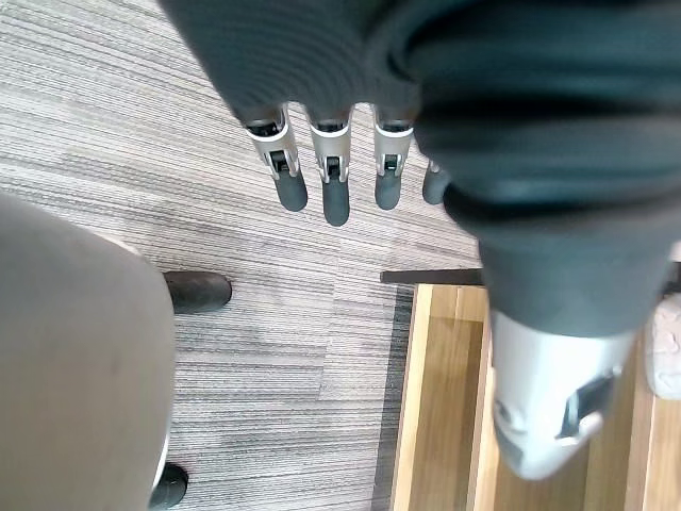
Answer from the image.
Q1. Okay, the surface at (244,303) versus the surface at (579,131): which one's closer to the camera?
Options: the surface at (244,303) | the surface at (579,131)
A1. the surface at (579,131)

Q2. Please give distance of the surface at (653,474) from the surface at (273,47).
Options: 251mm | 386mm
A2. 386mm

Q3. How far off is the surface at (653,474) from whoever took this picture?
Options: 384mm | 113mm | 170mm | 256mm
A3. 256mm

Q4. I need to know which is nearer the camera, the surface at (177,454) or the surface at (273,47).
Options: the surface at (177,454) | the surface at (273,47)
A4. the surface at (273,47)

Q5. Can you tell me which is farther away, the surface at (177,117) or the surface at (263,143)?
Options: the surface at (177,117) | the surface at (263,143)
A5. the surface at (177,117)

